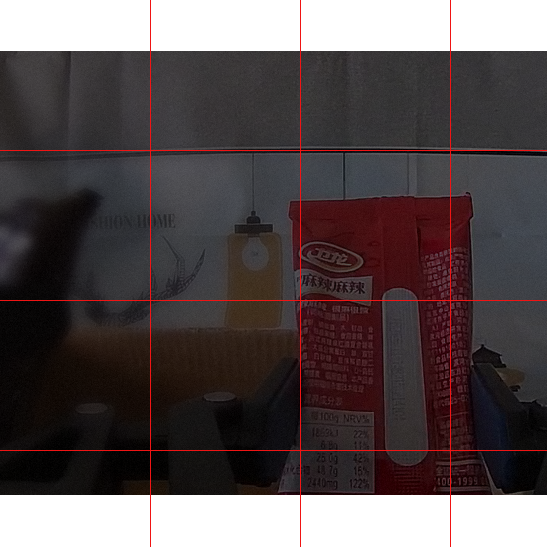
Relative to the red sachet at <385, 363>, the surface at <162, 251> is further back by 20.6 inches.
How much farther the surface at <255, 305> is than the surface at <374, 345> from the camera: 19.5 inches.
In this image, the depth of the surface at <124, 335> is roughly 14.8 inches.
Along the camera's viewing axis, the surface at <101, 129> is 25.0 inches out.
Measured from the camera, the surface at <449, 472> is 4.4 inches away.
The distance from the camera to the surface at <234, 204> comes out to 24.9 inches.
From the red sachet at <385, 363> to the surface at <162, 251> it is 21.4 inches.
